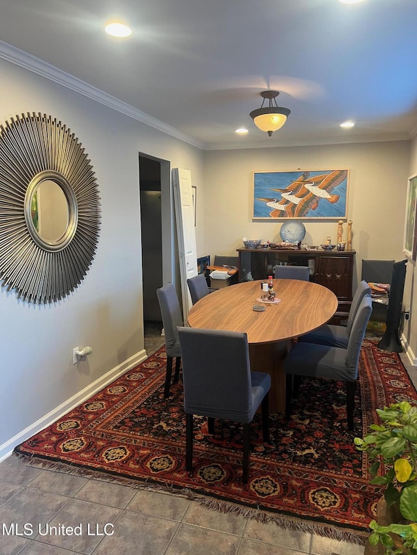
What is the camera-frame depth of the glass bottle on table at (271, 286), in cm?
339.8
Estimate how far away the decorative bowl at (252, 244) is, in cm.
545.7
